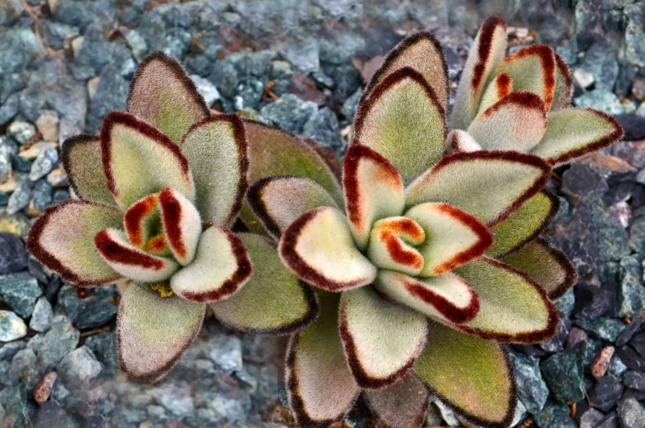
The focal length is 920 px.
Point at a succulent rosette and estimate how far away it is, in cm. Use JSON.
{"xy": [166, 225], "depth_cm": 31.7}
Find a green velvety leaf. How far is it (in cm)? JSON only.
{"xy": [404, 123], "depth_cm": 35.1}
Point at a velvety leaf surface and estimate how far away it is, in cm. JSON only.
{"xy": [482, 183], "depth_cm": 32.6}
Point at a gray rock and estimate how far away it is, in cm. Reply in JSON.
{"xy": [79, 367], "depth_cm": 38.5}
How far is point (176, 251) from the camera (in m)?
0.324
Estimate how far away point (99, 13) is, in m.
0.475
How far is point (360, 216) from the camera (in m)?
0.321
